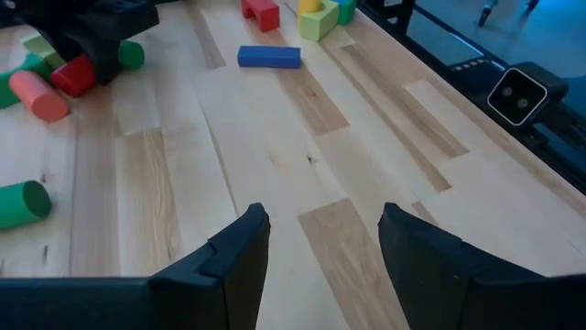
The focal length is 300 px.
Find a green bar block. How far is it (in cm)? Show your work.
Pixel: (25, 202)
Endpoints: (18, 183), (27, 222)
Span in the image = sqrt((27 - 18)^2 + (222 - 183)^2) = 40 px
Actual span: about 3.0 cm
Depth = focal length * actual span / span in the image = 300 * 3.0 / 40 = 22.5 cm
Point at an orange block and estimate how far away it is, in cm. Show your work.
Pixel: (33, 91)
Endpoints: (15, 73), (61, 118)
Span in the image = sqrt((61 - 15)^2 + (118 - 73)^2) = 64 px
Actual span: about 6.5 cm
Depth = focal length * actual span / span in the image = 300 * 6.5 / 64 = 30.5 cm
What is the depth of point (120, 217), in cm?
23.1
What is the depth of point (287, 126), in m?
0.297
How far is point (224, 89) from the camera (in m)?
0.332
